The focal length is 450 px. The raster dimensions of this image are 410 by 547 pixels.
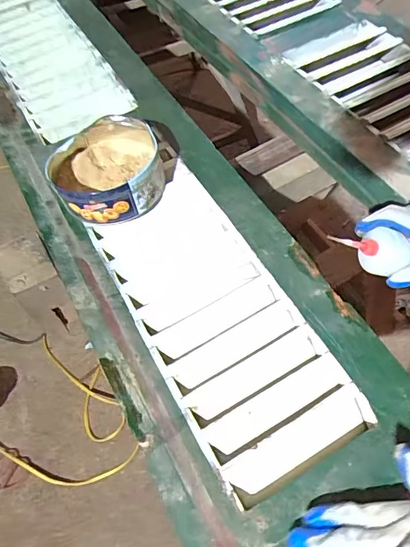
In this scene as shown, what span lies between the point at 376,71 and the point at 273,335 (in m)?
0.468

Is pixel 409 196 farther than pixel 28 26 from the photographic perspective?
No

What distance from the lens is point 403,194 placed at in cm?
55.4

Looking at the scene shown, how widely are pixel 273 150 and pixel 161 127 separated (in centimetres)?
18.2

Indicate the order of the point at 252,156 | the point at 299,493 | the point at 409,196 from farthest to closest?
the point at 252,156 → the point at 409,196 → the point at 299,493

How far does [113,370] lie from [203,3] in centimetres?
66.4

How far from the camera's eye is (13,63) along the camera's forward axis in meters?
0.809

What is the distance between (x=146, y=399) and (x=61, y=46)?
0.683 meters

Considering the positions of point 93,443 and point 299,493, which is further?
point 93,443

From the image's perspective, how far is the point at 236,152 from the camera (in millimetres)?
1651

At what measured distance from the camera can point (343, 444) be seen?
18.38 inches

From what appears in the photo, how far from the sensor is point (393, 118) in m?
0.631

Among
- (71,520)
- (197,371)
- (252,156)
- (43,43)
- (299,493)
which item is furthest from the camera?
(71,520)

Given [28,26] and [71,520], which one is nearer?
[28,26]

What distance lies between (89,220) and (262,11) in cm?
49.1

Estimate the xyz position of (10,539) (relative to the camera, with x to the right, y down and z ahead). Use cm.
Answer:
(-44.6, 60.7, 102.2)

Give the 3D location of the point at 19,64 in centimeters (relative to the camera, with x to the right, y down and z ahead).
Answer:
(-33.5, -37.5, 81.1)

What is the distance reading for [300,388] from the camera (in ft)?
1.587

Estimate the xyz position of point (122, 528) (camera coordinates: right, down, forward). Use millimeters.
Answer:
(-188, 582, 1022)

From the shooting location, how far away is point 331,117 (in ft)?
2.065

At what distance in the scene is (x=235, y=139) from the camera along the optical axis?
1.593 m

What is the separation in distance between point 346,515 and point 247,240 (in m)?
0.320

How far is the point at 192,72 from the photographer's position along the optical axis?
1825 millimetres
